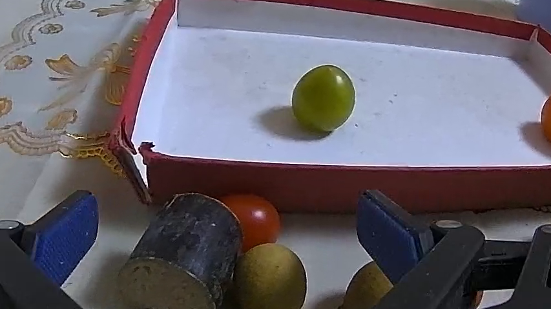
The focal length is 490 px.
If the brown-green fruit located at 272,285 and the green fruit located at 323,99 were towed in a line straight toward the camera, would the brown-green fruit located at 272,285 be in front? Yes.
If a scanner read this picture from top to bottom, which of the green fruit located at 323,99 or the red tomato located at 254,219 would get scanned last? The red tomato.
